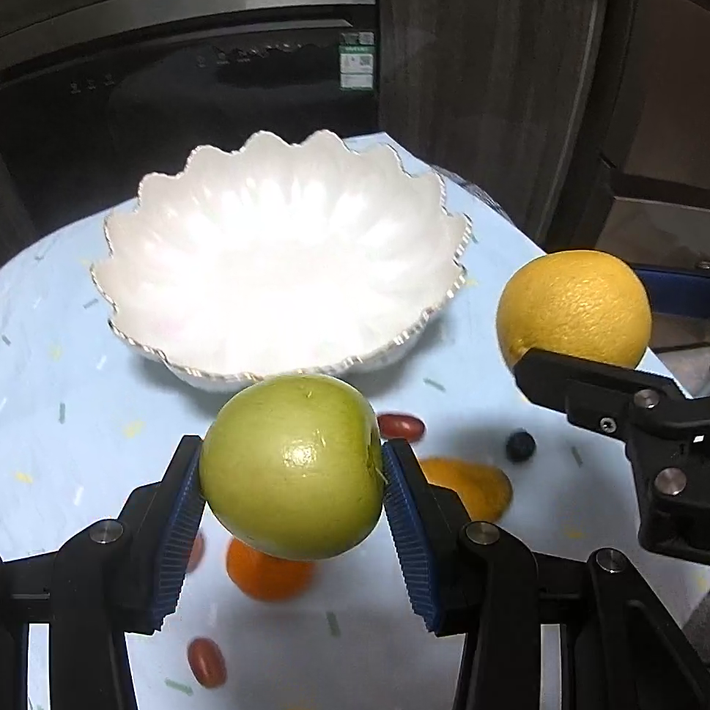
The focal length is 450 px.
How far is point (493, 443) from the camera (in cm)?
27.0
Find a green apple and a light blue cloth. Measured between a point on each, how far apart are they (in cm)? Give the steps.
Green apple: at (292, 478), depth: about 9.0 cm
Light blue cloth: at (52, 418), depth: about 30.0 cm
Offset in the image plane: about 18.3 cm
Depth offset = 30.0 - 9.0 = 21.0 cm
Total distance = sqrt(offset in the image plane^2 + depth offset^2) = sqrt(18.3^2 + 21.0^2) = 27.9 cm
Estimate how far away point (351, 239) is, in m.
0.396
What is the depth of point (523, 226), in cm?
70.8
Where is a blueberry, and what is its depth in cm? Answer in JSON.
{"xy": [520, 445], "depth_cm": 25.6}
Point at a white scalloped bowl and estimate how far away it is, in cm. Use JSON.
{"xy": [276, 256], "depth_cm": 39.1}
